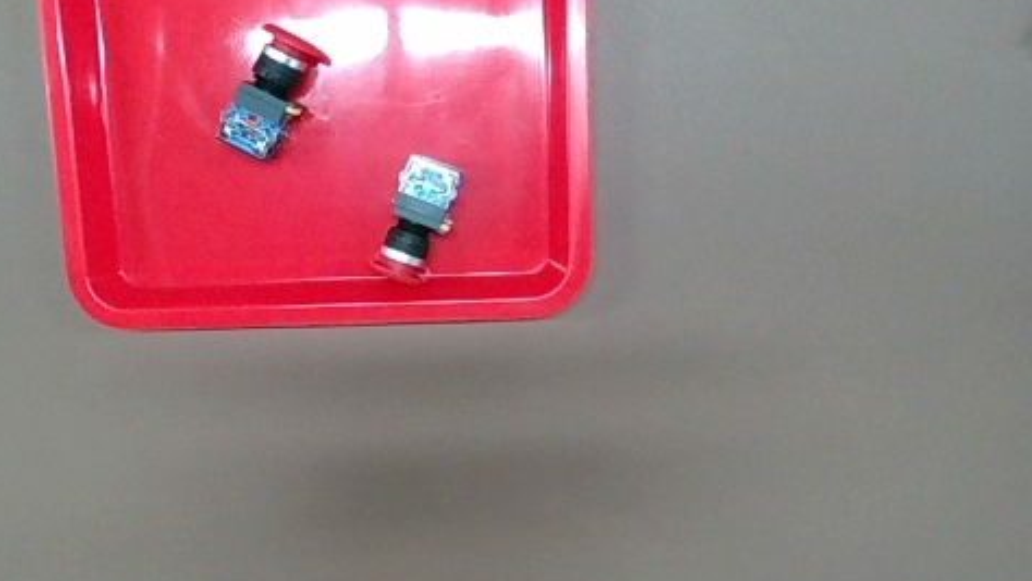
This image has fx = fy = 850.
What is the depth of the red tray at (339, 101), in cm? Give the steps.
Actual size ≈ 33.0 cm
Edges: (50, 110), (586, 95)
Size in pixels = sqrt((586 - 50)^2 + (110 - 95)^2) = 536 px
Depth = focal length * actual size / size in pixels = 850 * 33.0 / 536 = 52.3 cm
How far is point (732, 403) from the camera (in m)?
0.57
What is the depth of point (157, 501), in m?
0.59
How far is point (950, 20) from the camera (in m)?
0.53
